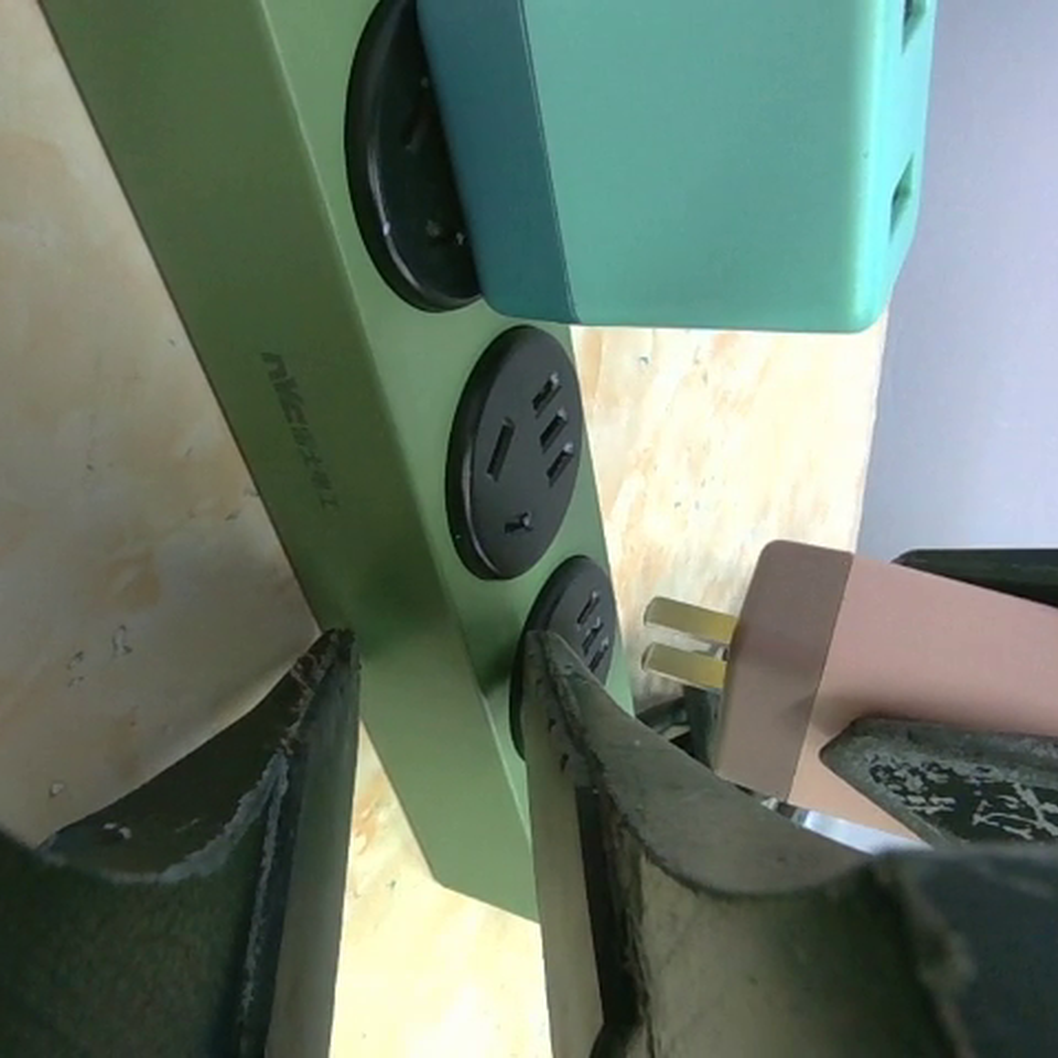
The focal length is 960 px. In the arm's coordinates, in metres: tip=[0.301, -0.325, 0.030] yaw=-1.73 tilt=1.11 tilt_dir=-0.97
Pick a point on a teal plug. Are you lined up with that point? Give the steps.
Teal plug: at (686, 133)
Where the gripper would land if lowered straight down: (438, 652)
Gap right in the image ~ -0.027 m (measured parallel to the ground, though from here the point appears right of the landing spot)
Gap up in the image ~ 0.067 m
Image right, in the arm's axes = (cos(yaw), sin(yaw)) = (cos(-1.73), sin(-1.73)) = (-0.159, -0.987)
Image up, in the arm's axes = (-sin(yaw), cos(yaw)) = (0.987, -0.159)
Move = gap right * image right + gap up * image up = -0.027 * (-0.159, -0.987) + 0.067 * (0.987, -0.159) = (0.070, 0.016) m
New position = tip + move = (0.301, -0.325) + (0.070, 0.016) = (0.371, -0.309) m
Length of the move = sqrt(0.070**2 + 0.016**2) = 0.072 m
Lined up (within 0.02 m)? 0.072 >= 0.02, so no
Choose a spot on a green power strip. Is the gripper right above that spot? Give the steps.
Green power strip: at (212, 78)
Where the gripper would land if lowered straight down: (438, 652)
Gap right in the image ~ -0.048 m
Gap up in the image ~ 0.072 m
Image right, in the arm's axes = (cos(yaw), sin(yaw)) = (cos(-1.73), sin(-1.73)) = (-0.159, -0.987)
Image up, in the arm's axes = (-sin(yaw), cos(yaw)) = (0.987, -0.159)
Move = gap right * image right + gap up * image up = -0.048 * (-0.159, -0.987) + 0.072 * (0.987, -0.159) = (0.079, 0.036) m
New position = tip + move = (0.301, -0.325) + (0.079, 0.036) = (0.380, -0.289) m
Length of the move = sqrt(0.079**2 + 0.036**2) = 0.087 m
Lined up (within 0.02 m)? 0.087 >= 0.02, so no
